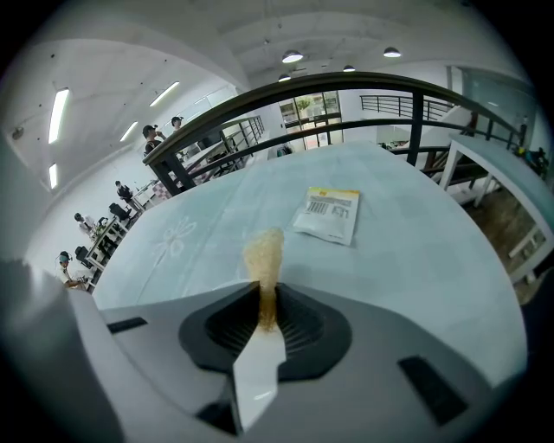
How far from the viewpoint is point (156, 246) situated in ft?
0.987

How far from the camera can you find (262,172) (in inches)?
15.04

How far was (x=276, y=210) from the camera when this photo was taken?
239 mm

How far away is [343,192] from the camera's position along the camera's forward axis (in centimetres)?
20.9

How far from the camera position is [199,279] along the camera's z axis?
0.606 feet

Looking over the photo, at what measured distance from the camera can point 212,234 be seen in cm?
25.2

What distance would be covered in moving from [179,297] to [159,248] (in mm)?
196

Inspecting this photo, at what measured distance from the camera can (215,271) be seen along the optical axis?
187 millimetres

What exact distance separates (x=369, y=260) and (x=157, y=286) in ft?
1.176

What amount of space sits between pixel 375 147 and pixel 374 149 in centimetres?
1.9

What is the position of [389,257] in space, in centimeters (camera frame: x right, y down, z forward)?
(13.7, 4.2, 11.7)

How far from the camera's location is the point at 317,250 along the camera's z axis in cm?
15.9

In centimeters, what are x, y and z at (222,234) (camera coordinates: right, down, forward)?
(-9.2, 2.7, 24.1)

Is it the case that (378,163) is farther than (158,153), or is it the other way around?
(158,153)

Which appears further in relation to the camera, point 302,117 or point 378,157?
point 302,117

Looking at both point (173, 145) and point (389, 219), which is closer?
point (389, 219)

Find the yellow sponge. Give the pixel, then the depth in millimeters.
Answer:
(264,254), 103 millimeters

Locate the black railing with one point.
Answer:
(415,130)

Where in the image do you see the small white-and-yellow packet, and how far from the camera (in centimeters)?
(326, 214), 18.8 centimeters

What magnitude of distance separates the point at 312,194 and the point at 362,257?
0.140 meters
